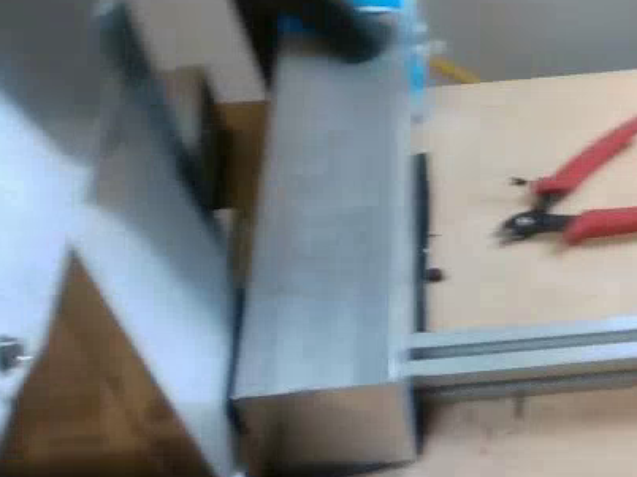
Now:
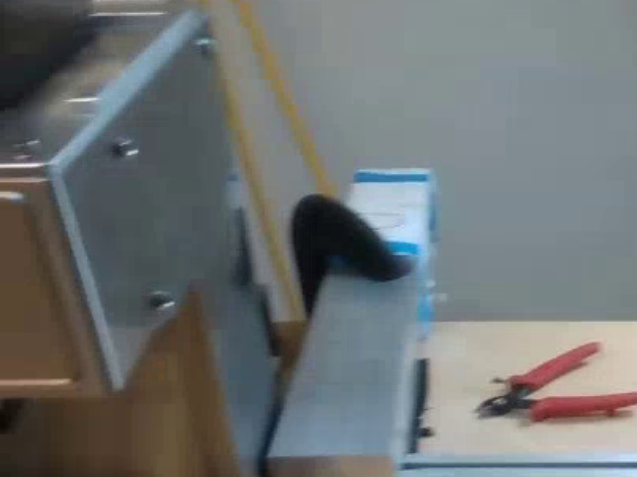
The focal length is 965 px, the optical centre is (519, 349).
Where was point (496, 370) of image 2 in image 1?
[517, 167]
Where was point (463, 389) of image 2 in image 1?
[476, 199]
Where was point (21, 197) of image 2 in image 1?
out of view
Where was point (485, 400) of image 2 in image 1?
[506, 218]
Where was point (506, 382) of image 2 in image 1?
[531, 186]
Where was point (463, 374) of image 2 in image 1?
[475, 175]
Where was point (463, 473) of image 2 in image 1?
[487, 357]
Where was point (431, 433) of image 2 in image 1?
[441, 276]
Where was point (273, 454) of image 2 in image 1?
[242, 391]
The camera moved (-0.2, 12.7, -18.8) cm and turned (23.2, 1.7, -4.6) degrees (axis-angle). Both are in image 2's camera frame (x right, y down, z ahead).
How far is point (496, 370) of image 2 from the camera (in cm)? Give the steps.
In image 1: (517, 167)
Lens distortion: small
Without the rotation = (517, 167) rotated by (-23.2, -1.7, 4.6) degrees = (487, 562)
Disparity in y = 562 − 370 = 192 px
Pixels from centre = 562 − 349 = 213 px
Depth = (focal length × move down − pixels from centre × move ahead) ÷ disparity = (965 × 12.7 − 213 × (-18.8)) ÷ 192 = (12255.5 − (-4004.4)) ÷ 192 = 16259.9 ÷ 192 = 84.7 cm
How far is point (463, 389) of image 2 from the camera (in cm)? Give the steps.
In image 1: (476, 199)
Lens distortion: small
Without the rotation = (476, 199) rotated by (-23.2, -1.7, 4.6) degrees = (442, 592)
Disparity in y = 592 − 389 = 203 px
Pixels from centre = 592 − 349 = 243 px
Depth = (focal length × move down − pixels from centre × move ahead) ÷ disparity = (965 × 12.7 − 243 × (-18.8)) ÷ 203 = (12255.5 − (-4568.4)) ÷ 203 = 16823.9 ÷ 203 = 82.9 cm
